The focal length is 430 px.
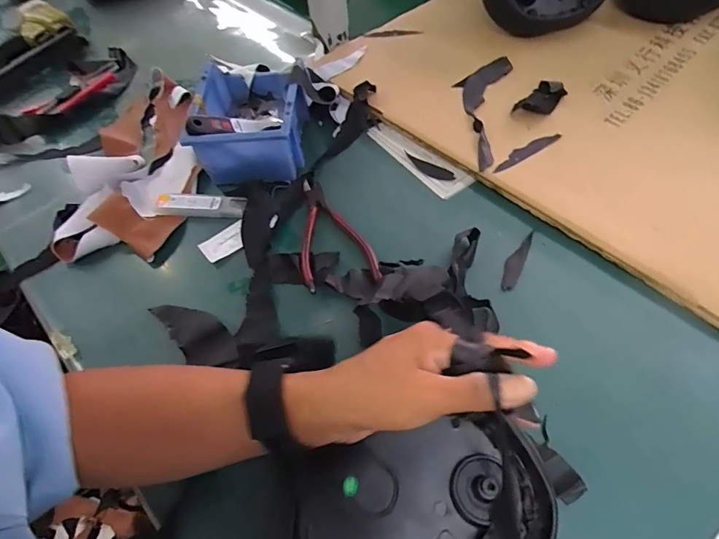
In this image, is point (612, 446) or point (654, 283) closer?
point (612, 446)

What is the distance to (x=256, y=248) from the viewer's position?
0.468 meters

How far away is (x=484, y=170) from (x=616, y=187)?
5.47 inches

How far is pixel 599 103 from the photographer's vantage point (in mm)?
551

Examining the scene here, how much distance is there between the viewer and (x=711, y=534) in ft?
1.009

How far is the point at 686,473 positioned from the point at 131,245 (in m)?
0.549

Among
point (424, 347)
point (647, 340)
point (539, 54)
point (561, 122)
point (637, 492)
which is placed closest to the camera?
point (424, 347)

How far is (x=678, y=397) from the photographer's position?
0.360 metres

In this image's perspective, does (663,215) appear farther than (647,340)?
Yes

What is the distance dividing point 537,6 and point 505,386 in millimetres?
597

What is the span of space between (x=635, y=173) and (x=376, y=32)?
1.393ft

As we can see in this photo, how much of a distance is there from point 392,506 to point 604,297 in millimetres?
277

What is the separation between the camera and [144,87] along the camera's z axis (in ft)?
2.126

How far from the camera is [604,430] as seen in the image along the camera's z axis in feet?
1.158

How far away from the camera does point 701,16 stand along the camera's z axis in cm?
63.4

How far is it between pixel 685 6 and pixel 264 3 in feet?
2.253

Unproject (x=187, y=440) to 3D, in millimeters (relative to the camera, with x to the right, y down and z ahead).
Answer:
(-105, 105, 265)

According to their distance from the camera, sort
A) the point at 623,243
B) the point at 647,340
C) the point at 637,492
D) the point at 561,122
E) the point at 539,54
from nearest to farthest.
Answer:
1. the point at 637,492
2. the point at 647,340
3. the point at 623,243
4. the point at 561,122
5. the point at 539,54

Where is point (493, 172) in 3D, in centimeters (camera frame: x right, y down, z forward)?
(15.1, -11.0, 48.8)

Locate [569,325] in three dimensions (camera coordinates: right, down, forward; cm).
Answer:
(19.5, 5.2, 40.1)

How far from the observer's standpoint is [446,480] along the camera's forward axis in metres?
0.291

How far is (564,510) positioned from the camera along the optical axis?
12.56 inches

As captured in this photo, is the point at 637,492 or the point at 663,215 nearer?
the point at 637,492
